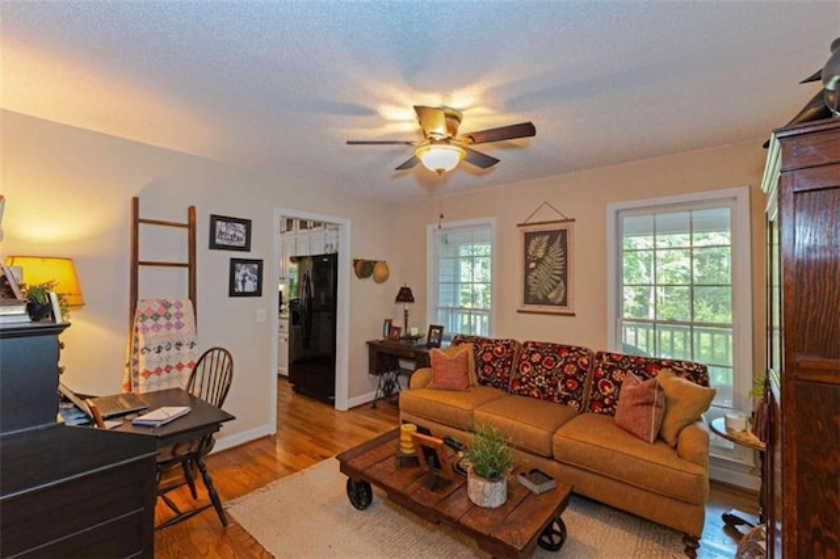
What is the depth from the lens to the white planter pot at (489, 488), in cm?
191.5
